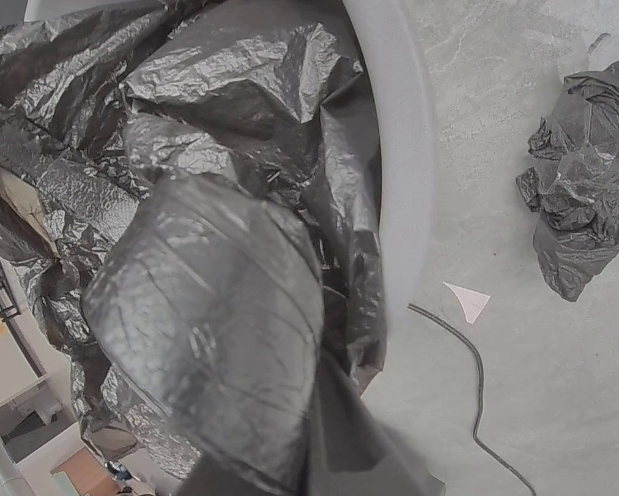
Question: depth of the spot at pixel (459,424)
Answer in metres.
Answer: 0.401m

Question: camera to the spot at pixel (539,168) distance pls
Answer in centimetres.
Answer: 20.4cm

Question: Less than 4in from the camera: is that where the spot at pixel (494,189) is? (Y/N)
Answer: N

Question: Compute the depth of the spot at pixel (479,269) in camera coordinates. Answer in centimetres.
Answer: 30.2cm

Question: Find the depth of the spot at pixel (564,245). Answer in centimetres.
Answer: 18.8cm

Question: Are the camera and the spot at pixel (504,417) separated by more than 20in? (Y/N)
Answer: N

